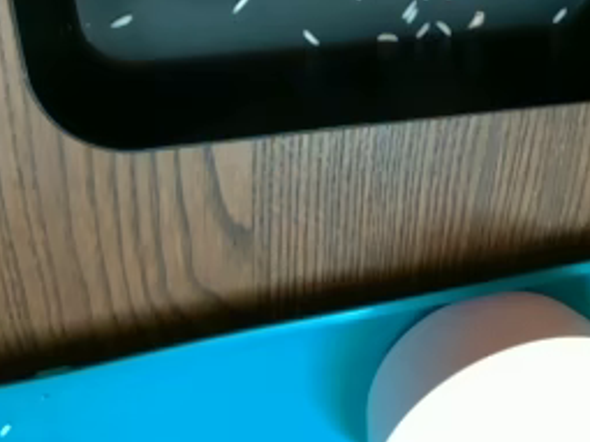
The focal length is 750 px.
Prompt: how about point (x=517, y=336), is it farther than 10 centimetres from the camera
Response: Yes

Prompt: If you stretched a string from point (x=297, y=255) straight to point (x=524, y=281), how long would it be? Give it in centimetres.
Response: 8.8 centimetres

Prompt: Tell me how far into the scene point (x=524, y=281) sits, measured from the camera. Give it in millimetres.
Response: Maybe 289 millimetres.

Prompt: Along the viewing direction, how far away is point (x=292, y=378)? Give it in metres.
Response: Its depth is about 0.303 metres.

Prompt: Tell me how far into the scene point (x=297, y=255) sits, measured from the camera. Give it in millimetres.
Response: Roughly 276 millimetres from the viewpoint.

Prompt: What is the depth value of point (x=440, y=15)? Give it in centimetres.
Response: 23.3 centimetres or so.

